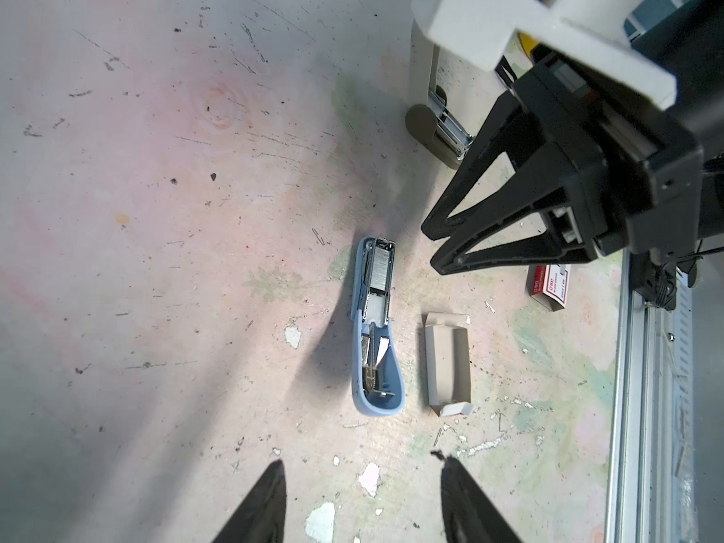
Out of the red-and-white printed box @ 550,286 and the surface at 236,224, closest to the camera is the surface at 236,224.
The small pale tray @ 450,364 appears at a camera distance of 21.8 cm.
From the viewpoint of this photo, the surface at 706,506 is 30.1 cm away.
